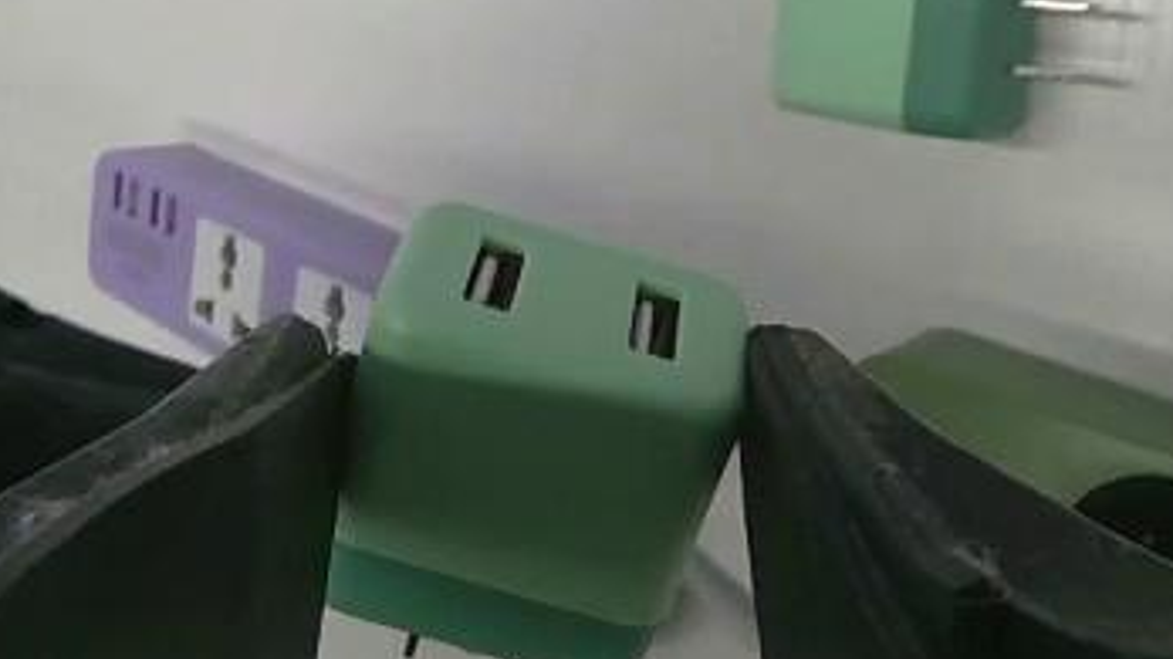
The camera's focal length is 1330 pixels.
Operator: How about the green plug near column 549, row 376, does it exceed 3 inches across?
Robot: No
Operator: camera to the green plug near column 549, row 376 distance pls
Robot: 5.0 inches
